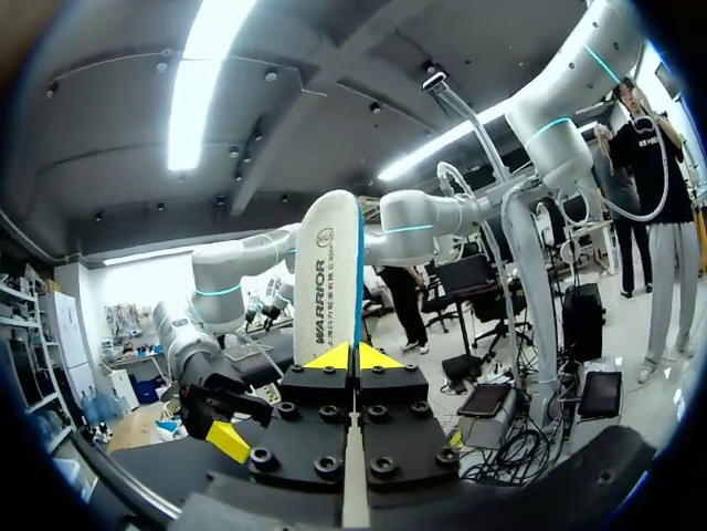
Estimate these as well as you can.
Q1. Would you say the insole at 327,278 sits under 0.3 m away from the camera? Answer yes or no.
A1. yes

Q2. Estimate depth: the surface at 354,183. (Unit: m) Roughly is fine. Leave out the unit.
A2. 5.3

Q3. Can you tell me which is farther away, the surface at 438,300 or the surface at 425,129?
A3. surface at 425,129

